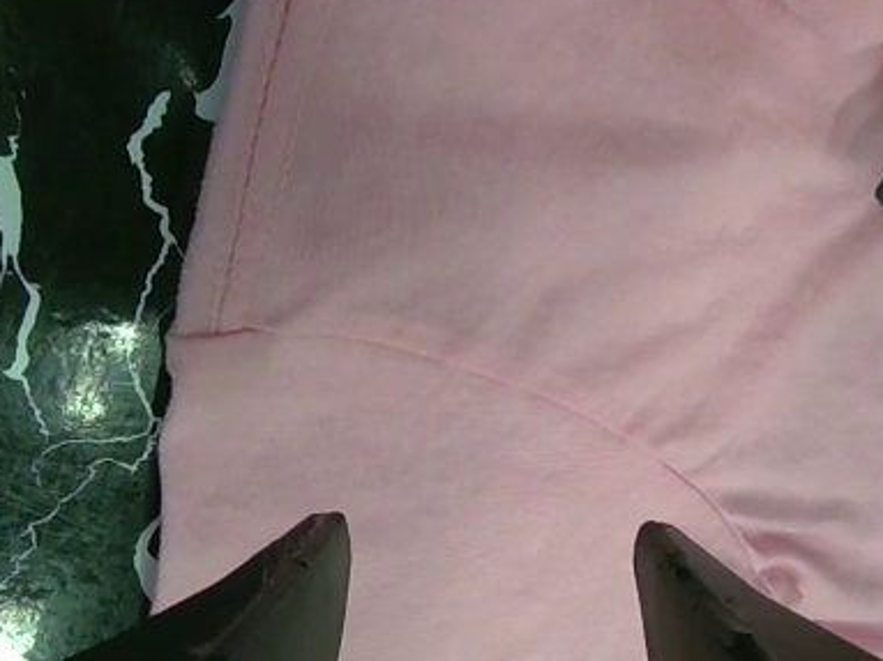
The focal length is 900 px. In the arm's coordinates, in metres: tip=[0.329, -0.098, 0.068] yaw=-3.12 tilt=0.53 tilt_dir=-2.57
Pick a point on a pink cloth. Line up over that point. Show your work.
Pink cloth: at (549, 275)
Spot straight below the gripper: (380, 382)
Offset right in the picture: about 0.039 m
Offset up in the picture: about 0.017 m
Picture right, in the arm's axes = (cos(yaw), sin(yaw)) = (cos(-3.12), sin(-3.12)) = (-1.000, -0.022)
Picture up, in the arm's axes = (-sin(yaw), cos(yaw)) = (0.022, -1.000)
Move = offset right * picture right + offset up * picture up = 0.039 * (-1.000, -0.022) + 0.017 * (0.022, -1.000) = (-0.039, -0.018) m
Goal = tip + move = (0.329, -0.098) + (-0.039, -0.018) = (0.290, -0.116) m
Distance to move = sqrt((-0.039)^2 + (-0.018)^2) = 0.043 m
Lined up before the move (within 0.02 m)? 0.043 >= 0.02, so no
